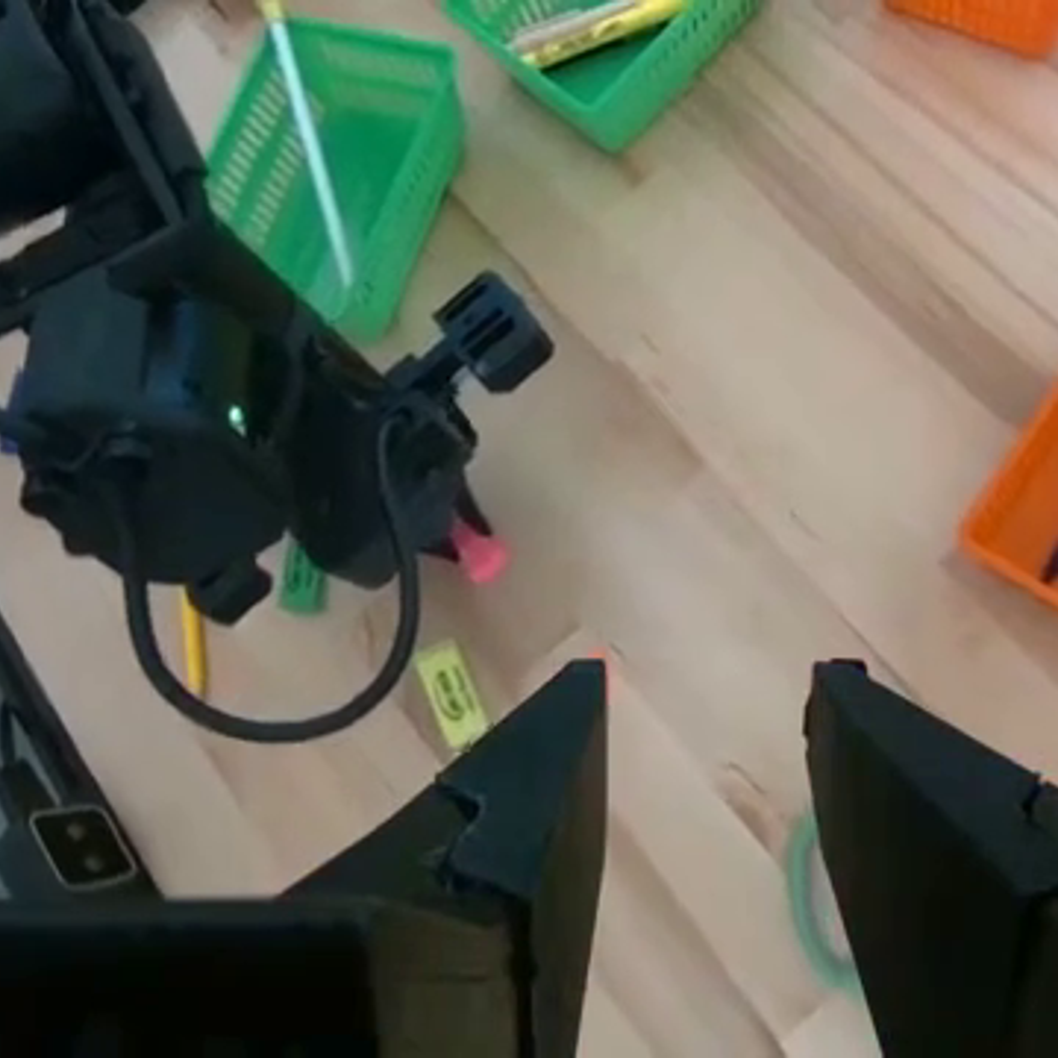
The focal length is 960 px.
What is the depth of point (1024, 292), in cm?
44.0
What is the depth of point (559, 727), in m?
0.086
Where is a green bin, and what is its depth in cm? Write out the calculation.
Position in the image: (377, 74)
Edge pixels: (227, 120), (436, 208)
Size in pixels = √((436 − 227)² + (208 − 120)²) = 227 px
Actual size ≈ 11.7 cm
Distance = focal length × actual size ÷ size in pixels = 960 × 11.7 ÷ 227 = 49.5 cm
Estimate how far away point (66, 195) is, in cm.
27.0
